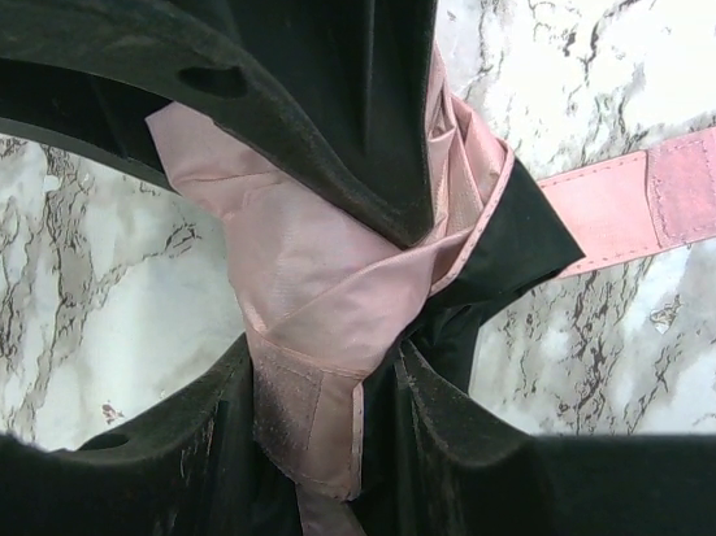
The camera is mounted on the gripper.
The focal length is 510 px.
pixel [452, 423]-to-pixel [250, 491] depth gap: 0.029 metres
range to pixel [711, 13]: 0.142 metres
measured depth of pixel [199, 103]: 0.072 metres
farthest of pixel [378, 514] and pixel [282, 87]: pixel [378, 514]
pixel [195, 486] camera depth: 0.072 metres
